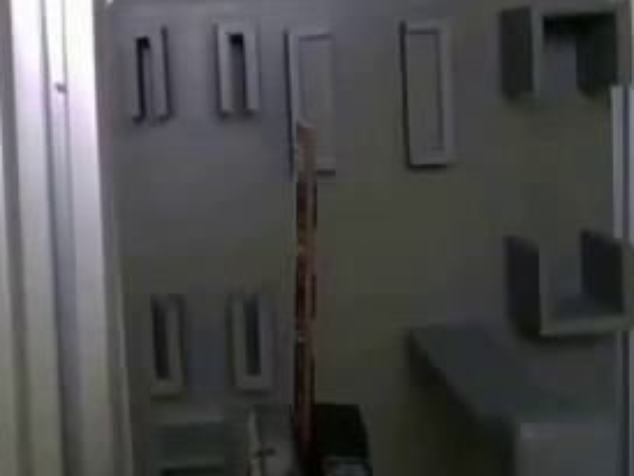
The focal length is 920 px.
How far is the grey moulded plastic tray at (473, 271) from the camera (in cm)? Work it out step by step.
Real size ≈ 19.9 cm
Edge pixels: (119, 253), (623, 243)
Apparent size = √((623 - 119)² + (253 - 243)²) = 504 px
Depth = focal length × real size / apparent size = 920 × 19.9 / 504 = 36.3 cm
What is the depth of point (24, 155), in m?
0.377
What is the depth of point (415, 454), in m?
0.386
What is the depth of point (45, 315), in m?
0.381
